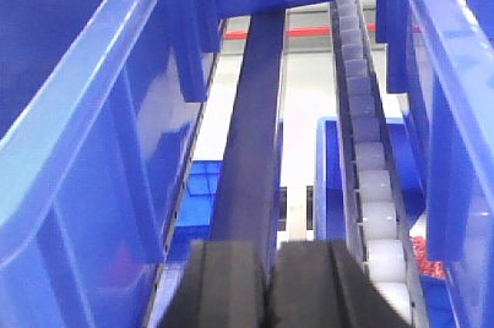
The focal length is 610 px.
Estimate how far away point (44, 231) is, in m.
0.206
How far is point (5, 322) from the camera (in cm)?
19.0
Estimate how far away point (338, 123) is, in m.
0.502
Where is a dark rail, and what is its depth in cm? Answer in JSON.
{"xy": [251, 126], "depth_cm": 47.7}
